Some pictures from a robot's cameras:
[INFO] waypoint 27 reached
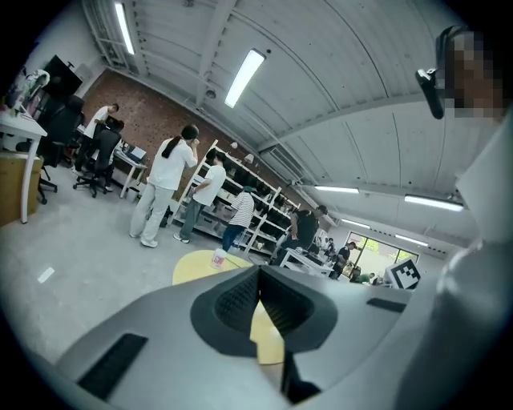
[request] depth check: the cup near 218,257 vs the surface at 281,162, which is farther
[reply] Looks like the surface at 281,162.
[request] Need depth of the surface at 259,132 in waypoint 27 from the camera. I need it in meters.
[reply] Around 2.85 meters.
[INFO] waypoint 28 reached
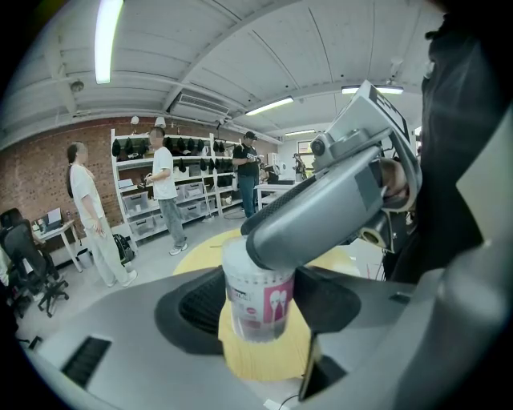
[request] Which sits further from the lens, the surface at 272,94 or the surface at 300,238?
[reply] It would be the surface at 272,94.
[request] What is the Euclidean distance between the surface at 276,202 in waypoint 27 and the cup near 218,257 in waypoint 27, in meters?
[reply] About 3.01 meters, straight-line.
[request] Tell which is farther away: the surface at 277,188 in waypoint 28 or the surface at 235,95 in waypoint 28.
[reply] It's the surface at 235,95 in waypoint 28.
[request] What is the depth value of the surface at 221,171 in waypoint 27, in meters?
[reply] It's 1.87 meters away.
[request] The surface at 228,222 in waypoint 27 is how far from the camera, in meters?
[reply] Depth: 2.71 meters.
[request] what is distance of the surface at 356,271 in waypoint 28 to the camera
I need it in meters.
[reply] Maybe 0.29 meters.
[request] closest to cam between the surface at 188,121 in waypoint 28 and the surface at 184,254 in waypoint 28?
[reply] the surface at 184,254 in waypoint 28
